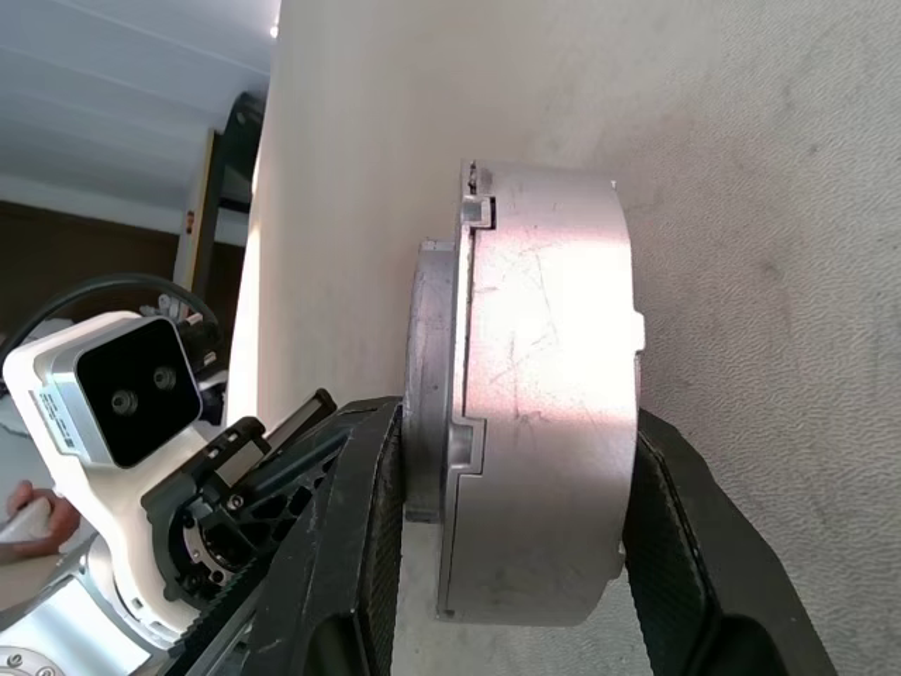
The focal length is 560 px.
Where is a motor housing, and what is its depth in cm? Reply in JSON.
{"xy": [542, 423], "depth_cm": 7.6}
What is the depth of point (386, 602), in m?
0.071
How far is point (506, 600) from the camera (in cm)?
8.2
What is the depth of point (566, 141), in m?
0.160
